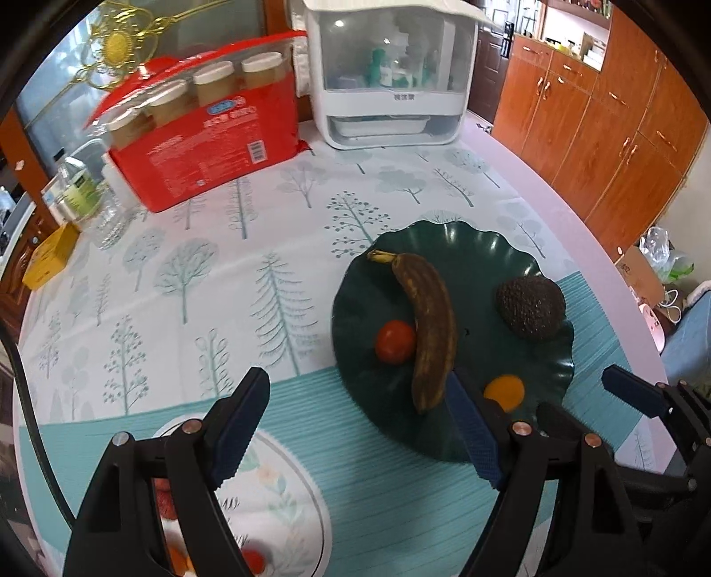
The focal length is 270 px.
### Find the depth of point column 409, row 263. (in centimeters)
Around 24.1 centimeters.

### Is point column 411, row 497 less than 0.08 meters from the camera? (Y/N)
N.

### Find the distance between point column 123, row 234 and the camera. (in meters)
That's 0.335 meters.

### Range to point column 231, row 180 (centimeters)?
That's 37.5 centimeters.

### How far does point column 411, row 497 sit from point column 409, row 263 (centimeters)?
They're about 20.3 centimeters apart.

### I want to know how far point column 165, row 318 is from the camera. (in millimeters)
I'd say 257 millimeters.

